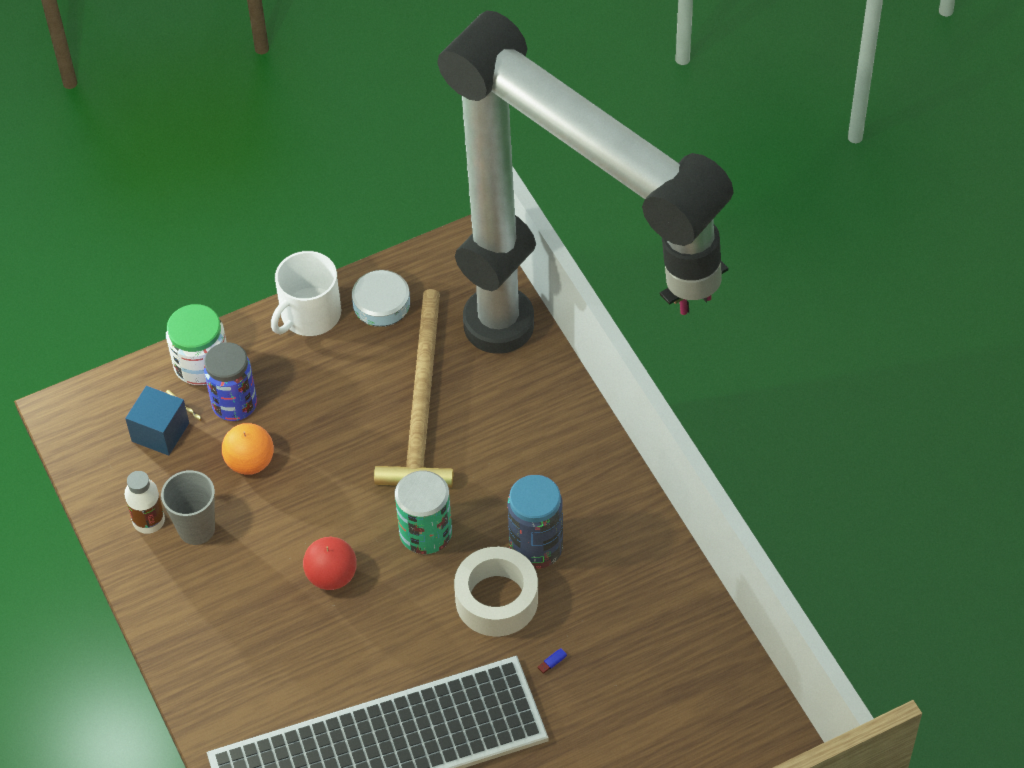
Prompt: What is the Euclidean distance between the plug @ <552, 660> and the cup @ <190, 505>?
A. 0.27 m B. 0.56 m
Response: B.

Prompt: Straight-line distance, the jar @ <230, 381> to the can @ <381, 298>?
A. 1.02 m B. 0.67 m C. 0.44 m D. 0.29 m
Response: D.

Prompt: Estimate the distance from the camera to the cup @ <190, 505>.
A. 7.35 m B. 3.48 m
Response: B.

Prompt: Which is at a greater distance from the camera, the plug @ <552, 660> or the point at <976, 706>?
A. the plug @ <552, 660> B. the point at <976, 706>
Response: B.

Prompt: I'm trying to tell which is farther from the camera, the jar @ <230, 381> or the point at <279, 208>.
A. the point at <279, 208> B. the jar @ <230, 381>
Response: A.

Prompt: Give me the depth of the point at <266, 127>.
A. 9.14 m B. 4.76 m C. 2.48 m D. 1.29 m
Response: B.

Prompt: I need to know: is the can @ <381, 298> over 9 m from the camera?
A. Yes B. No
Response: B.

